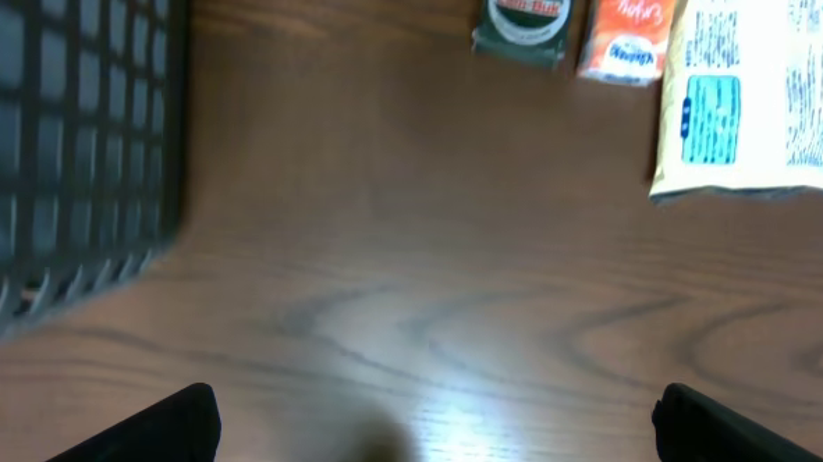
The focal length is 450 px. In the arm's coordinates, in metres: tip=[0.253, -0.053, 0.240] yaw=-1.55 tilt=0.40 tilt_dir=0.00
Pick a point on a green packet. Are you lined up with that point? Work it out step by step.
Green packet: at (520, 32)
Spot straight below the gripper: (428, 278)
Gap right in the image ≈ 0.061 m
Gap up in the image ≈ 0.172 m
Image right, in the arm's axes = (cos(yaw), sin(yaw)) = (cos(-1.55), sin(-1.55)) = (0.021, -1.000)
Image up, in the arm's axes = (-sin(yaw), cos(yaw)) = (1.000, 0.021)
Move = gap right × image right + gap up × image up = 0.061 × (0.021, -1.000) + 0.172 × (1.000, 0.021) = (0.173, -0.057) m
Target = tip + move = (0.253, -0.053) + (0.173, -0.057) = (0.426, -0.110) m
Distance to move = √(0.173² + (-0.057)²) = 0.182 m
Lined up (within 0.02 m)? 0.182 ≥ 0.02, so no
